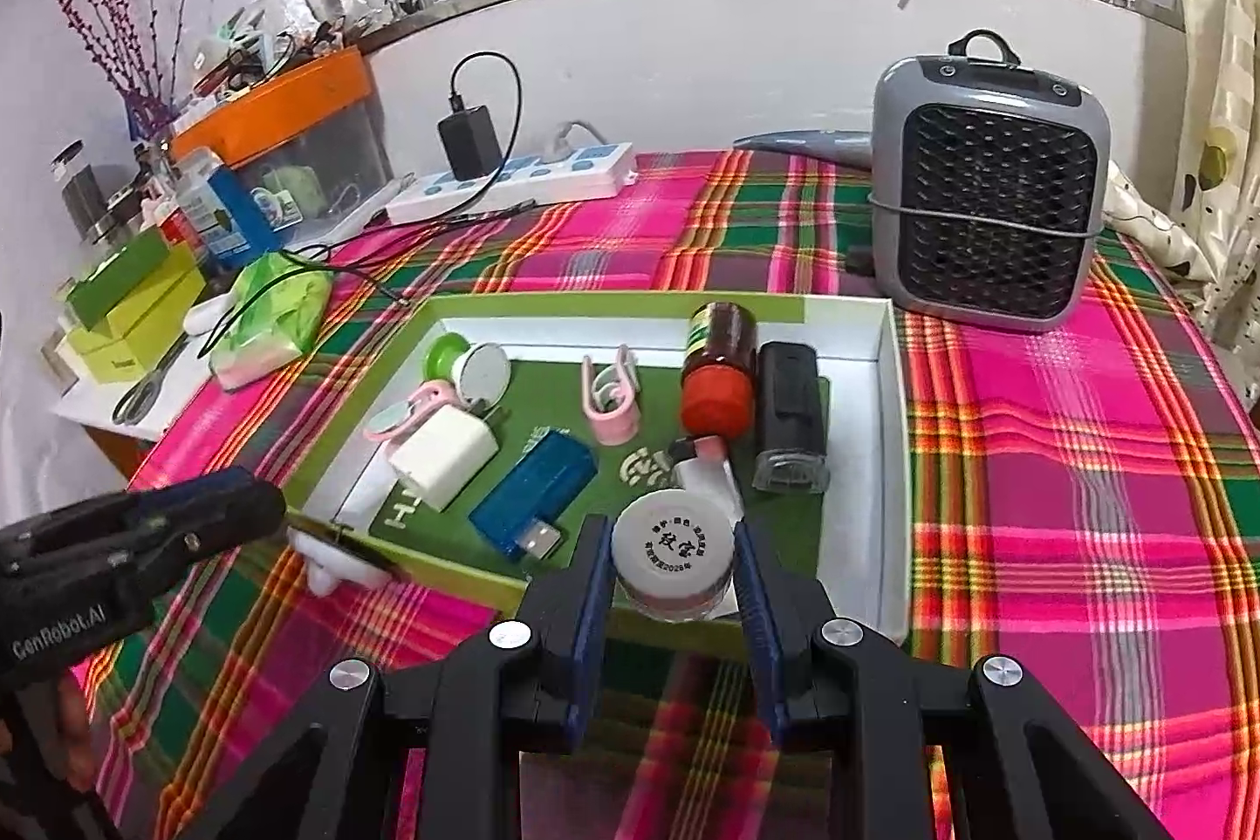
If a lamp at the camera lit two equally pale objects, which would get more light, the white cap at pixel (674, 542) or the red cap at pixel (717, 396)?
the white cap
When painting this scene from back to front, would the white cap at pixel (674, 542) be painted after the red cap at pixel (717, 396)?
yes
